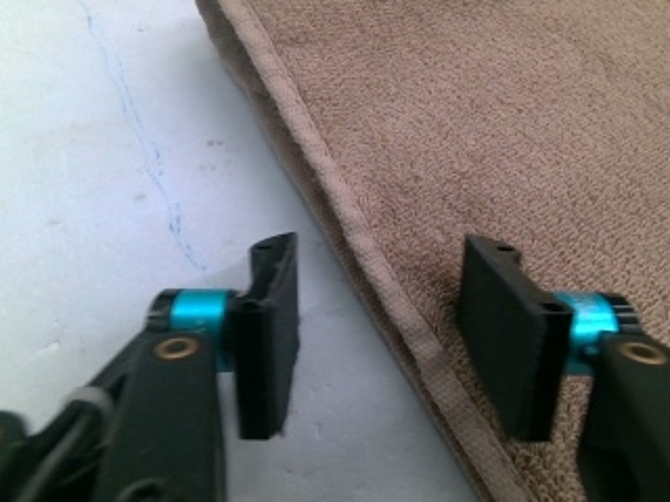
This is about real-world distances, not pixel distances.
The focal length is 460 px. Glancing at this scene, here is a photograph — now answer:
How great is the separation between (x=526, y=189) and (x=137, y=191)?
0.337 ft

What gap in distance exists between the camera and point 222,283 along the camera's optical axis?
111 millimetres

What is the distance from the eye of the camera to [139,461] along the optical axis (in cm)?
5.0

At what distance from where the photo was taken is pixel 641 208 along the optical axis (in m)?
0.120

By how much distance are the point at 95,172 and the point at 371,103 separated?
7.9 centimetres

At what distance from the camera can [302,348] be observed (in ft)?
0.346

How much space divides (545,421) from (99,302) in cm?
9.6

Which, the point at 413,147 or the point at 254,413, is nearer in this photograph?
the point at 254,413

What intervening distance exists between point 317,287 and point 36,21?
0.433 ft

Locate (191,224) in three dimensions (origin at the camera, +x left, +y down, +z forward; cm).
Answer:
(3.7, -0.7, 11.8)

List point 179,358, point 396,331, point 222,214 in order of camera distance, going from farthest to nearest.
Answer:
1. point 222,214
2. point 396,331
3. point 179,358

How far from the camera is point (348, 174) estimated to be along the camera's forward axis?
111 mm

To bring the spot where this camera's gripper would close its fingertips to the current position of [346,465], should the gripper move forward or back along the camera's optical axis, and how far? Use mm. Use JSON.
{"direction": "back", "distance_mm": 19}

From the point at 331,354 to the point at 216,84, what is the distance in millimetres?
92

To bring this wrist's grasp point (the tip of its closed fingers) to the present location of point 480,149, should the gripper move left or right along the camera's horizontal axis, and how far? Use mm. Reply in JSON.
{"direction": "right", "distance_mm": 30}

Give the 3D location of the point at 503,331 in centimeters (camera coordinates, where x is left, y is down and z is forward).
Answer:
(-2.9, 1.4, 7.8)

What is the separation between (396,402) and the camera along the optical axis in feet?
0.333

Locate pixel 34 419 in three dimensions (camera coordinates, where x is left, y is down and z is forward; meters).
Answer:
(0.061, 0.034, 0.093)

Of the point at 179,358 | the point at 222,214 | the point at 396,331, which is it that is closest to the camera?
the point at 179,358

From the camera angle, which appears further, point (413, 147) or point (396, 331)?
point (413, 147)

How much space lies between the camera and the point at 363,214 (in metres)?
0.102

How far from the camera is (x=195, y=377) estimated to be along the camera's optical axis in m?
0.063

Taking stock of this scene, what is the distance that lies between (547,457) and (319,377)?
4.8 cm

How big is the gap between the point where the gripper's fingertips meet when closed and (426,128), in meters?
0.047

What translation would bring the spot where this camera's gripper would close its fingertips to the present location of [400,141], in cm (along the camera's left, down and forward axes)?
(-0.8, -3.7, 0.9)

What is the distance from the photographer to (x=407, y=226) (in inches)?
4.03
